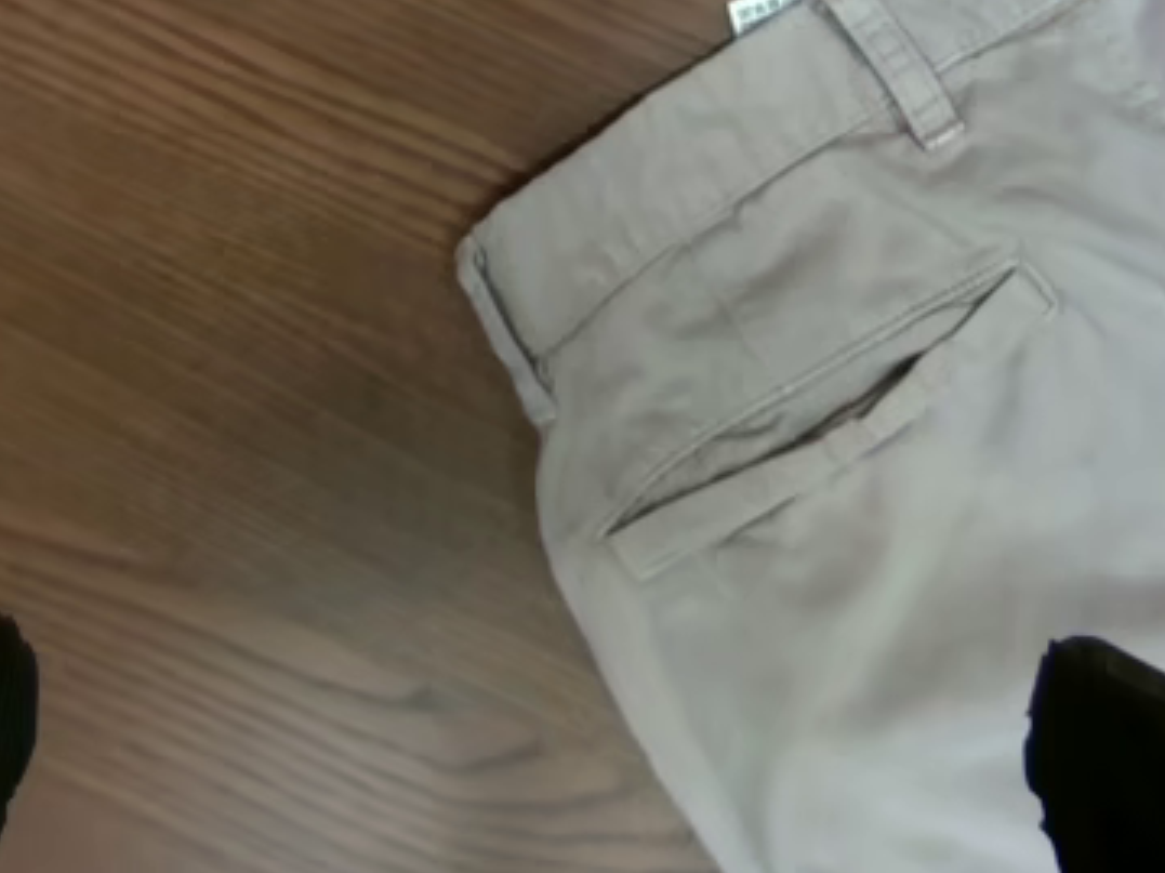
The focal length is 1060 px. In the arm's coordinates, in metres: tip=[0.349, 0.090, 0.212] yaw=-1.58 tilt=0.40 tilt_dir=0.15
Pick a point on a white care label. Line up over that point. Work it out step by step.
White care label: pixel (764, 4)
Where the gripper would land: (586, 373)
Error right in the image ≈ 0.050 m
Error up in the image ≈ 0.107 m
Image right, in the arm's axes = (cos(yaw), sin(yaw)) = (cos(-1.58), sin(-1.58)) = (-0.009, -1.000)
Image up, in the arm's axes = (-sin(yaw), cos(yaw)) = (1.000, -0.009)
Move = error right * image right + error up * image up = 0.050 * (-0.009, -1.000) + 0.107 * (1.000, -0.009) = (0.107, -0.051) m
Goal = tip + move = (0.349, 0.090) + (0.107, -0.051) = (0.456, 0.039) m
Distance to move = sqrt(0.107^2 + (-0.051)^2) = 0.119 m
Lined up to begin with (within 0.02 m)? 0.119 >= 0.02, so no
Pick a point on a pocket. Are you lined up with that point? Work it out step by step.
Pocket: pixel (965, 329)
Where the gripper would land: (586, 373)
Error right in the image ≈ 0.110 m
Error up in the image ≈ 0.015 m
Image right, in the arm's axes = (cos(yaw), sin(yaw)) = (cos(-1.58), sin(-1.58)) = (-0.009, -1.000)
Image up, in the arm's axes = (-sin(yaw), cos(yaw)) = (1.000, -0.009)
Move = error right * image right + error up * image up = 0.110 * (-0.009, -1.000) + 0.015 * (1.000, -0.009) = (0.014, -0.110) m
Goal = tip + move = (0.349, 0.090) + (0.014, -0.110) = (0.363, -0.020) m
Distance to move = sqrt(0.014^2 + (-0.110)^2) = 0.111 m
Lined up (within 0.02 m)? 0.111 >= 0.02, so no
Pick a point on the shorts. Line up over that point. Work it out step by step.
Shorts: pixel (1030, 313)
Where the gripper would land: (586, 373)
Error right in the image ≈ 0.128 m
Error up in the image ≈ 0.020 m
Image right, in the arm's axes = (cos(yaw), sin(yaw)) = (cos(-1.58), sin(-1.58)) = (-0.009, -1.000)
Image up, in the arm's axes = (-sin(yaw), cos(yaw)) = (1.000, -0.009)
Move = error right * image right + error up * image up = 0.128 * (-0.009, -1.000) + 0.020 * (1.000, -0.009) = (0.019, -0.128) m
Goal = tip + move = (0.349, 0.090) + (0.019, -0.128) = (0.368, -0.038) m
Distance to move = sqrt(0.019^2 + (-0.128)^2) = 0.129 m
Lined up to begin with (within 0.02 m)? 0.129 >= 0.02, so no
